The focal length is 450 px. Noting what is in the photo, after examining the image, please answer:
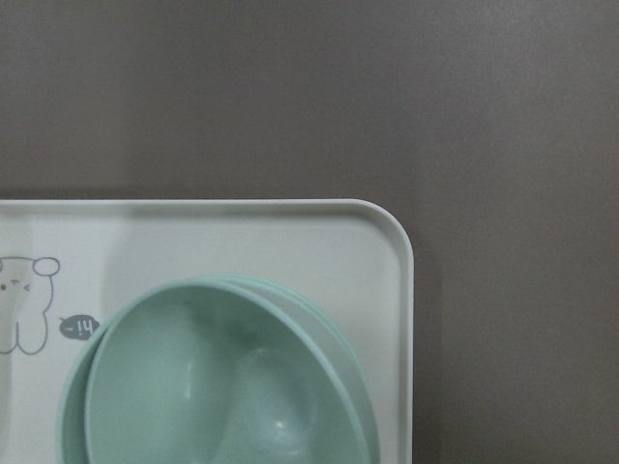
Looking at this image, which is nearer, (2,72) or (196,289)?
(196,289)

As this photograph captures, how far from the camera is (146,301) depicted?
209 mm

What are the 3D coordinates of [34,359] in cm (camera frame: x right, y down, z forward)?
(-17.6, 8.2, 28.3)

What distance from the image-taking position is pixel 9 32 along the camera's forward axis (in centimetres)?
28.9

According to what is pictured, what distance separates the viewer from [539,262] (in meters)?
0.242

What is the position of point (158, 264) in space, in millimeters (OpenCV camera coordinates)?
(-92, 21, 271)

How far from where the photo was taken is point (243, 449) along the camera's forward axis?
0.768 ft

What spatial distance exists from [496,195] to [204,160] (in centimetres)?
16.9

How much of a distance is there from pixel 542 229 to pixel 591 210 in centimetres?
2.7

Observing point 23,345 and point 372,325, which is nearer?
point 372,325

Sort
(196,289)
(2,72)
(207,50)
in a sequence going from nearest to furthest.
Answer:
(196,289), (207,50), (2,72)

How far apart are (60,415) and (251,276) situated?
0.114 metres

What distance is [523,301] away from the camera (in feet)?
0.797

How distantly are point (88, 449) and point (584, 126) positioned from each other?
29.4 cm

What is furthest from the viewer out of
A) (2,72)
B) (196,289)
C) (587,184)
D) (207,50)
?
(2,72)

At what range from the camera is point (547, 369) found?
241mm

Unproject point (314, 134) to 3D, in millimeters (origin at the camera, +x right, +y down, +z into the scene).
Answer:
(2, -56, 259)

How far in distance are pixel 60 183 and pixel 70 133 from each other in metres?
0.032

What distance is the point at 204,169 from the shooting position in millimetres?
269

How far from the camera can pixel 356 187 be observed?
0.256 meters

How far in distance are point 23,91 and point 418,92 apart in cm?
24.8

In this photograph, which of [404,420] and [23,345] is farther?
[23,345]

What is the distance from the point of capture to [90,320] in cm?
27.8
